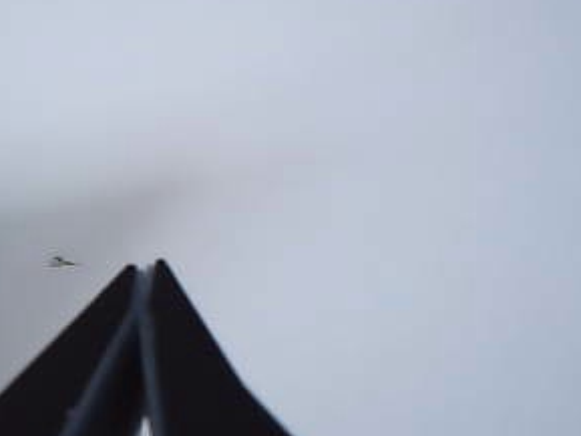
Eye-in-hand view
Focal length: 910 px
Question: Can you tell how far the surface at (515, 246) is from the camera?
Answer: 27.1 cm or so.

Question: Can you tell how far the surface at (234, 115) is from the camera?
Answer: 34.8 cm or so.

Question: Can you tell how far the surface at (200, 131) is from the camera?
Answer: 34.3 cm or so.

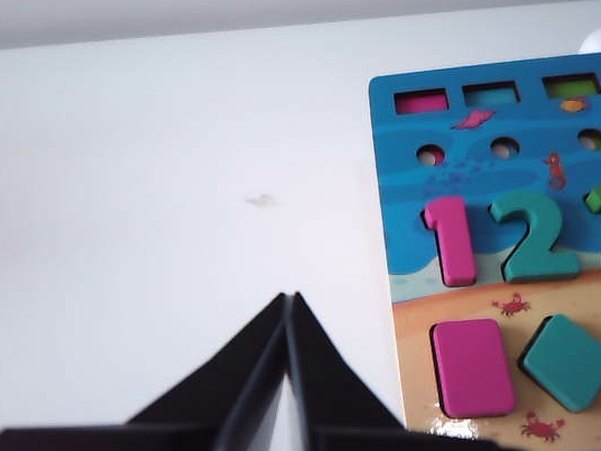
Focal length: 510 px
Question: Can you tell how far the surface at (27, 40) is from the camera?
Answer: 51.7 cm or so.

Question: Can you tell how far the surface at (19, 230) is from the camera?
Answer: 31.4 cm or so.

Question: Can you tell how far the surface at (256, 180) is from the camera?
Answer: 32.3 cm or so.

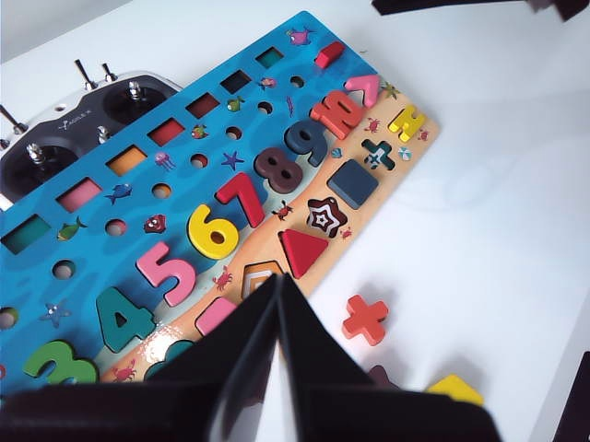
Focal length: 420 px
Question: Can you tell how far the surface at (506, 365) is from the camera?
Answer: 30.5 cm or so.

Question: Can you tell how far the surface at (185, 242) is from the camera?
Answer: 30.5 cm or so.

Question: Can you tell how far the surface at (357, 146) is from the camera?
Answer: 38.3 cm or so.

